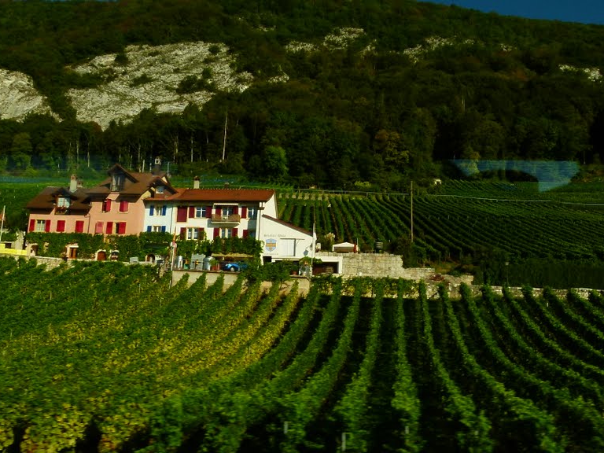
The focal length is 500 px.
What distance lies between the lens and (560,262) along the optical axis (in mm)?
38201

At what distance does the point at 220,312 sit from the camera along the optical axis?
2834 cm

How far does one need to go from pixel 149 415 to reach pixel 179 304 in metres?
17.2

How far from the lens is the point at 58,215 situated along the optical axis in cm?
4722

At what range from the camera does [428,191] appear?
7474cm

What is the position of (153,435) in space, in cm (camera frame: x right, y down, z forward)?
(-334, 471, 1147)

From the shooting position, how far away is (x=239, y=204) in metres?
42.5

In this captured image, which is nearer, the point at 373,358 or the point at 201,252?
the point at 373,358

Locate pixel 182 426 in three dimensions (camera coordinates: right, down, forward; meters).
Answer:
(-2.71, 4.53, 11.48)

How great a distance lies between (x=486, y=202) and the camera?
6868 cm

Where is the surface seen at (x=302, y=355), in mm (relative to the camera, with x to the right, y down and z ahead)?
(24, 5587, 21898)

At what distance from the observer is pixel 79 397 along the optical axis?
12.7m

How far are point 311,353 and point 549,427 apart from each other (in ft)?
40.6

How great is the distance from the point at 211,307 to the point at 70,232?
24.1 meters

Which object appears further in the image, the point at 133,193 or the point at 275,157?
the point at 275,157

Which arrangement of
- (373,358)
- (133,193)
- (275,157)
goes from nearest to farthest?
(373,358)
(133,193)
(275,157)

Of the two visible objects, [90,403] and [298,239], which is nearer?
[90,403]

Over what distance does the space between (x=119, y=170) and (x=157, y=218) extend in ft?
22.6

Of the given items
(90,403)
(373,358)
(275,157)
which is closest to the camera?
(90,403)

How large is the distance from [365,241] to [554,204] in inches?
1421

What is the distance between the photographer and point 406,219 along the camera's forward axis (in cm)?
5516

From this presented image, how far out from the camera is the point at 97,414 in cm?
1252

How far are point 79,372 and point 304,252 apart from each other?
25254 millimetres
